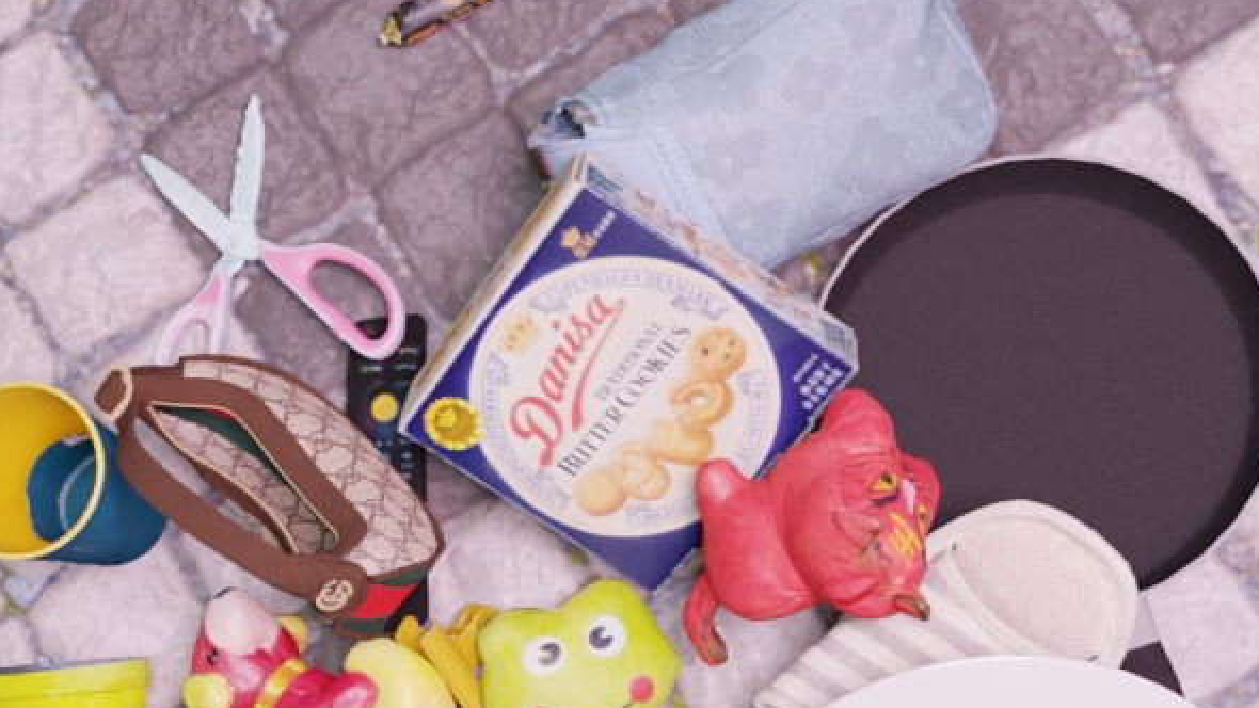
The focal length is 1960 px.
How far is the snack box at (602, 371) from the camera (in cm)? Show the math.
Edges: (480, 284), (767, 473)
Actual size across the line of sight ≈ 14.8 cm
Size in pixels = sqrt((767 - 480)^2 + (473 - 284)^2) = 344 px
Depth = focal length * actual size / size in pixels = 1960 * 14.8 / 344 = 84.3 cm
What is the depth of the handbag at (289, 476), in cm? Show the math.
Edges: (109, 371), (409, 596)
Actual size across the line of sight ≈ 16.6 cm
Size in pixels = sqrt((409 - 109)^2 + (596 - 371)^2) = 375 px
Depth = focal length * actual size / size in pixels = 1960 * 16.6 / 375 = 86.8 cm
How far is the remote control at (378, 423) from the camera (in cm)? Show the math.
Edges: (407, 314), (405, 615)
Actual size across the line of sight ≈ 14.2 cm
Size in pixels = sqrt((407 - 405)^2 + (615 - 314)^2) = 301 px
Depth = focal length * actual size / size in pixels = 1960 * 14.2 / 301 = 92.5 cm
